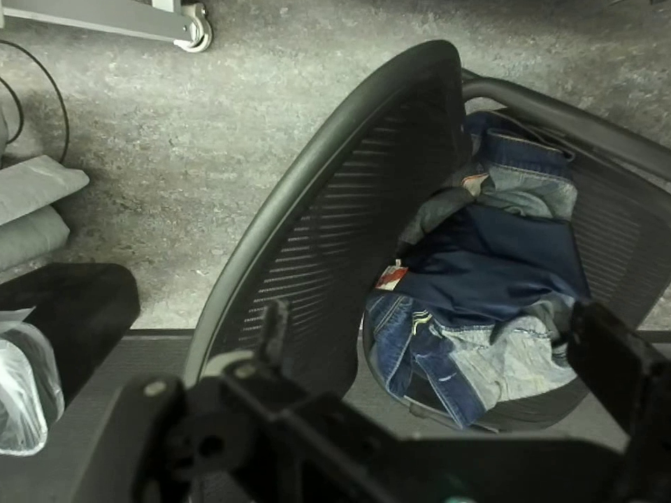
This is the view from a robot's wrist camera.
The camera sees the jeans near column 495, row 266 at a depth of 64 centimetres.
From the lens, pixel column 48, row 320 is about 111 centimetres away.
From the viewpoint of this photo, pixel column 228, row 341 is 42 centimetres away.
The direct distance between pixel column 242, row 141 and the jeans near column 495, row 266 works out to 87 centimetres.
The distance between the lens and pixel column 84, row 31 is 131 centimetres.
Pixel column 228, row 341 and pixel column 84, row 31 sit about 122 centimetres from each other.
From the lens, pixel column 499, row 247 is about 70 centimetres away.
Comparing pixel column 242, row 141 with pixel column 325, row 449, the nearer to the camera is pixel column 325, row 449.
